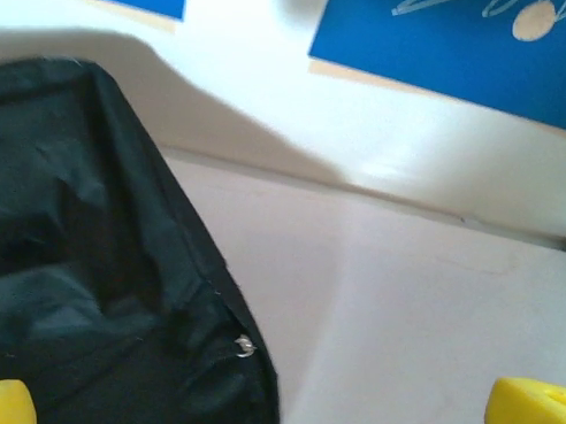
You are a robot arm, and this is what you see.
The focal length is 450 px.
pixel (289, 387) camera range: 33 centimeters
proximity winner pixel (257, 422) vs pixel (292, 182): pixel (257, 422)
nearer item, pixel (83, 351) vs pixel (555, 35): pixel (83, 351)
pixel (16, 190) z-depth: 29 centimeters
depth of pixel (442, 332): 42 centimeters
